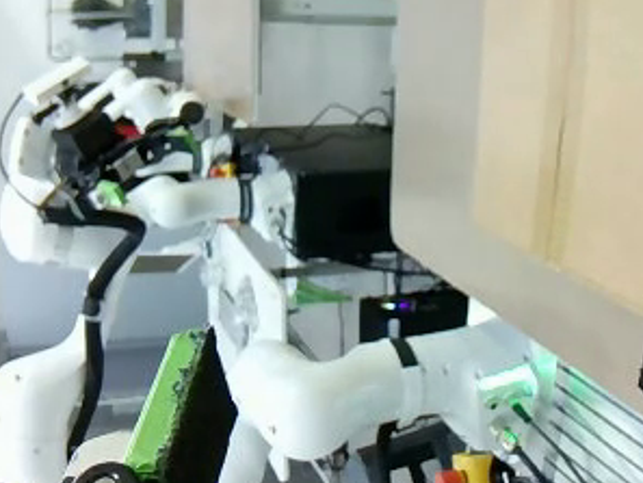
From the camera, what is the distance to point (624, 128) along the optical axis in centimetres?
48.9

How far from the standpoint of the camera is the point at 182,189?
6.705ft

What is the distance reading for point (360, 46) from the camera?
122.41 inches

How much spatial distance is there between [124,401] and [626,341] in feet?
14.46

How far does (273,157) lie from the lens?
2.10m

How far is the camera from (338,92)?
11.062 ft

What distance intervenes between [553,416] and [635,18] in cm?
66.5

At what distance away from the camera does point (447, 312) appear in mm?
2257

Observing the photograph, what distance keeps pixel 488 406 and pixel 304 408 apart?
265mm

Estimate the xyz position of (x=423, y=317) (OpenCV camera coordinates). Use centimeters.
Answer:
(28.5, 21.8, 223.3)

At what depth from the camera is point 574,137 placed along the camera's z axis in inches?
21.46

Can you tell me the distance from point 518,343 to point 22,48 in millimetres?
4846

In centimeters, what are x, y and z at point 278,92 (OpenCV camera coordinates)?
(-23.9, -79.7, 420.3)

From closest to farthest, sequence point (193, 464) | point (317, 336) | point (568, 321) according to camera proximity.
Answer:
point (193, 464) → point (568, 321) → point (317, 336)

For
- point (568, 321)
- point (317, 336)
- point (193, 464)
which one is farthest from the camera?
point (317, 336)

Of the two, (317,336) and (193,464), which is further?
(317,336)

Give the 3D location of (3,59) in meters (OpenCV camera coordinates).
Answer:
(-2.202, -1.183, 5.029)

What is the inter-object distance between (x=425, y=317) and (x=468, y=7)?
1443 millimetres

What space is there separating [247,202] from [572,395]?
1229mm

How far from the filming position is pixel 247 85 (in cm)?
194.2

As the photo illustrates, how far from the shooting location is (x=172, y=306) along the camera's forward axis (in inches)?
208.50
